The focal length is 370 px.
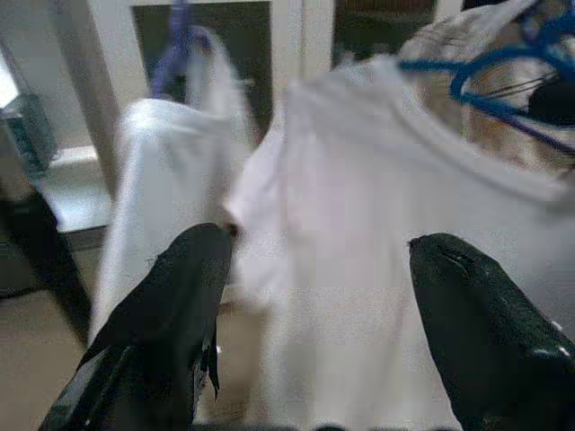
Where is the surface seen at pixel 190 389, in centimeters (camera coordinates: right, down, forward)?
(-2.0, 3.4, 7.1)

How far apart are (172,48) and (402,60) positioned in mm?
177

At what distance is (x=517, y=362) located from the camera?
0.200ft

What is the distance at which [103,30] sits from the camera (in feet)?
1.976

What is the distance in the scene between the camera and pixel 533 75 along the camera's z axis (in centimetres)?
28.8

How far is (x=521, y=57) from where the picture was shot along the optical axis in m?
0.285

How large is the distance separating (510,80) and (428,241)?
0.903ft

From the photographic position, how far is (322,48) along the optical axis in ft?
2.427

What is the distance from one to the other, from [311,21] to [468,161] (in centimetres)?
55.9

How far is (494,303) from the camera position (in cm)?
6.7

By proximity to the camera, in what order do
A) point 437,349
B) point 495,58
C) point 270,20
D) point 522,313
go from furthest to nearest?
point 270,20 → point 495,58 → point 437,349 → point 522,313

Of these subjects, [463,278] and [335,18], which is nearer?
[463,278]

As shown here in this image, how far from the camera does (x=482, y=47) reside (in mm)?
269

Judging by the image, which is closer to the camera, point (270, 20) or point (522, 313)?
point (522, 313)

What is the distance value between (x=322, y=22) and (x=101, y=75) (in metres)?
0.424

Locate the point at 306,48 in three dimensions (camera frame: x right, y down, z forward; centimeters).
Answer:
(3.1, -33.9, 73.0)

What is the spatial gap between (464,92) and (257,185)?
0.592ft

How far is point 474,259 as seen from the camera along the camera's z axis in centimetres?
7.7

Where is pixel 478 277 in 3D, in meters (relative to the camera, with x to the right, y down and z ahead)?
(0.037, 0.012, 0.072)

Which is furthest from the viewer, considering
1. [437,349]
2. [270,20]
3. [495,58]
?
[270,20]

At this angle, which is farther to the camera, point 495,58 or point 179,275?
point 495,58

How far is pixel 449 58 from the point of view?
0.283 m
